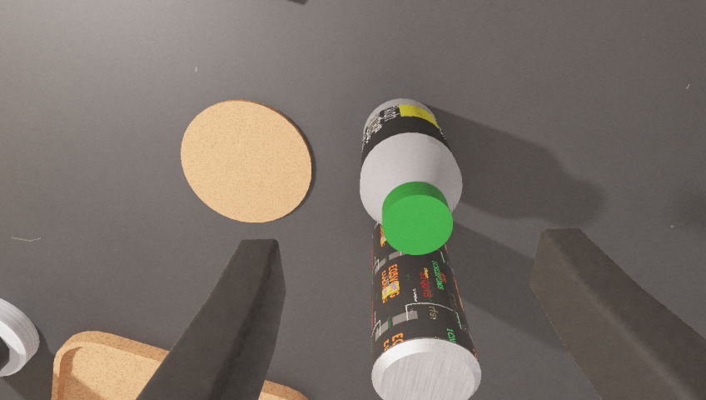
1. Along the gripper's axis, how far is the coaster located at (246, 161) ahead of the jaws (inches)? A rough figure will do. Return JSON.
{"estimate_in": 8}
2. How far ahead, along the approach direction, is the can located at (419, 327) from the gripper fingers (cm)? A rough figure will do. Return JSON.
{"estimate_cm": 7}
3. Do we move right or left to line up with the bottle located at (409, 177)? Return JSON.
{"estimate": "right"}
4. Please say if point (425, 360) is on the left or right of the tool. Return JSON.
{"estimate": "right"}
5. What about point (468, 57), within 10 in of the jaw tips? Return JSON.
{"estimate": true}
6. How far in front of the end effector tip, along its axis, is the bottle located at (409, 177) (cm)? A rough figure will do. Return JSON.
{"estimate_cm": 9}
